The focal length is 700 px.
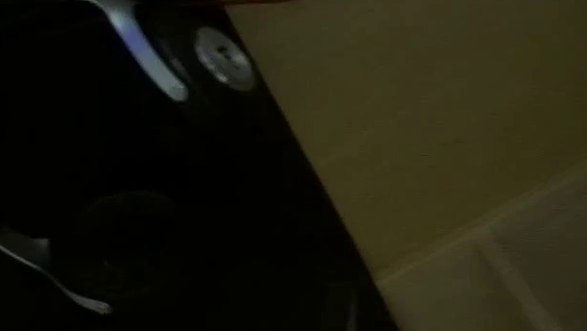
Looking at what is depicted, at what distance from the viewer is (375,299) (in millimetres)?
627

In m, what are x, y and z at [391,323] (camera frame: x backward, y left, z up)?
(-0.644, -0.090, -0.147)

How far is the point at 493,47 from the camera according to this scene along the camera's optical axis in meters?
0.54

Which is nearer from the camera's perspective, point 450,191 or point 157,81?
point 157,81

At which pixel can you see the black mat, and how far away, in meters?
(277, 218), 0.582 meters

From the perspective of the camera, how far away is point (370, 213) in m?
0.60

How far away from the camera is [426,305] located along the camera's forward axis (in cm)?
64.3

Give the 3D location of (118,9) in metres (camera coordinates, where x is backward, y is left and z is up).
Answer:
(-0.484, 0.107, 0.097)

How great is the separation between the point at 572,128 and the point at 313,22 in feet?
0.81

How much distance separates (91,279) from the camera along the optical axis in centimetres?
58.3

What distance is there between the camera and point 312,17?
51.3 cm

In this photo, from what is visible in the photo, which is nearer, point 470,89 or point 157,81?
point 157,81

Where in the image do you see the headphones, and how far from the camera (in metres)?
(142, 52), 0.494 metres

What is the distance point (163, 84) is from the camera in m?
0.51

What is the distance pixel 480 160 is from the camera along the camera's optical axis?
59.0 centimetres

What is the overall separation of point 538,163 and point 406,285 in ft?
0.53

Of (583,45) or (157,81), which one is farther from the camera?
(583,45)

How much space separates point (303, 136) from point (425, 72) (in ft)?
0.35

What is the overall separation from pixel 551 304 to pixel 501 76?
0.848 feet
